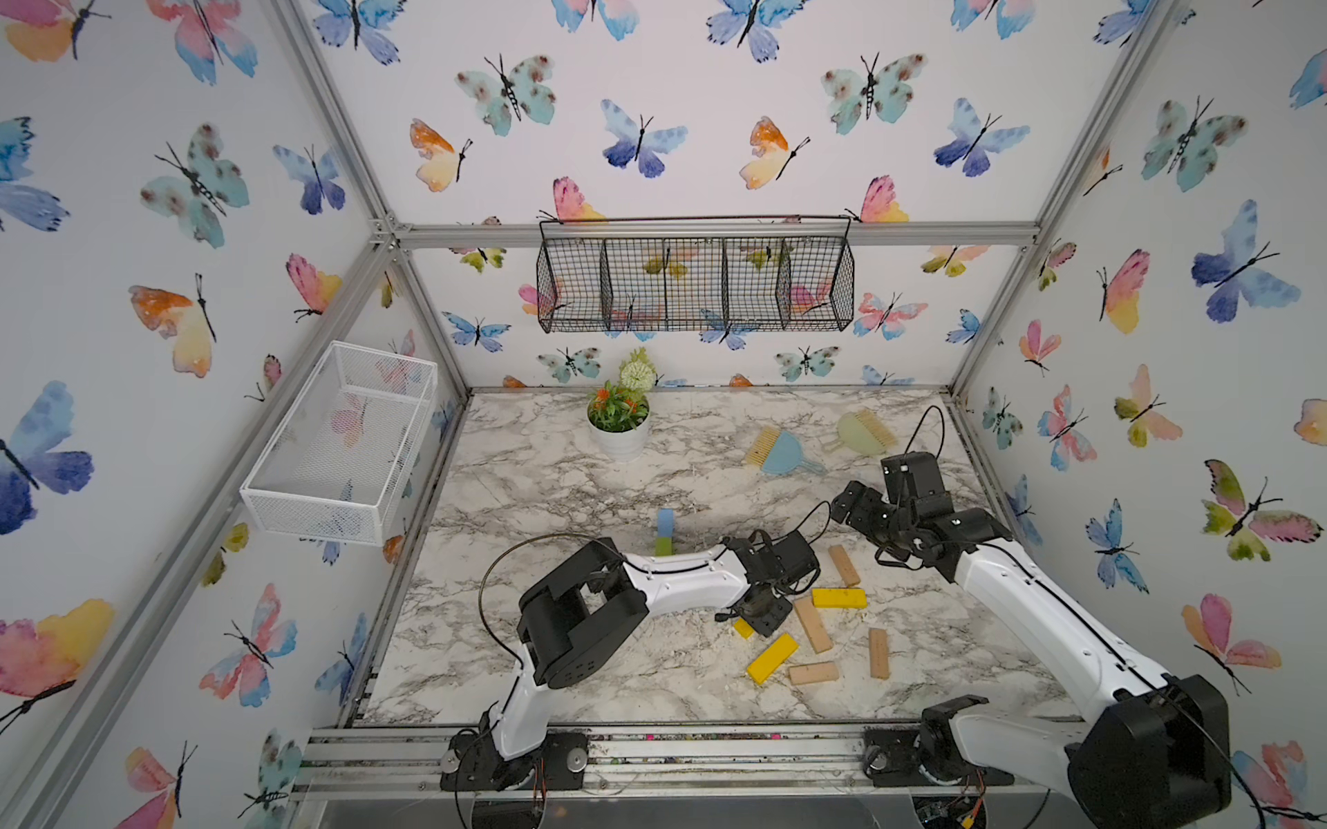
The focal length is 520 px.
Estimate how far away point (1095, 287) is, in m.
0.841
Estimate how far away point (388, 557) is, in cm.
98.9
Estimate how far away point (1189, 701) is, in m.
0.404
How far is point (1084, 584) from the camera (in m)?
0.861
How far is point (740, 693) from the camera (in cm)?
81.7
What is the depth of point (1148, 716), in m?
0.397
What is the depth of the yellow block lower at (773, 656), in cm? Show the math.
Actual size: about 9.1 cm
Edge pixels: (753, 676), (793, 637)
Size in the image = sqrt((793 - 753)^2 + (676 - 637)^2) = 56 px
Depth = focal length * actual size / size in the image = 520 * 9.1 / 56 = 84.5 cm
